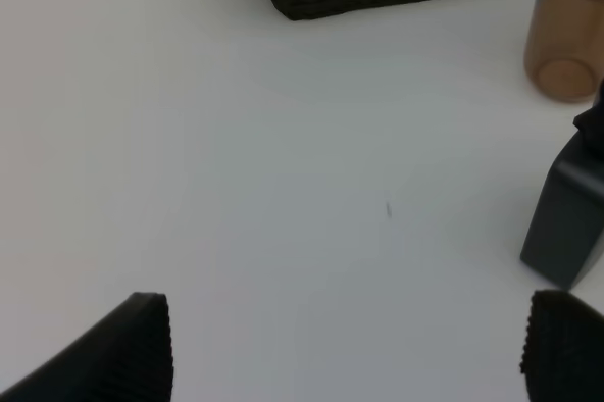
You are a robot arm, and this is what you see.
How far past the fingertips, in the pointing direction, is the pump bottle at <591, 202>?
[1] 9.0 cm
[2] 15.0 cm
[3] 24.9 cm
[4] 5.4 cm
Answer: 2
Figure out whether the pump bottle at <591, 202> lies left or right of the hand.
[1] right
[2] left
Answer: 1
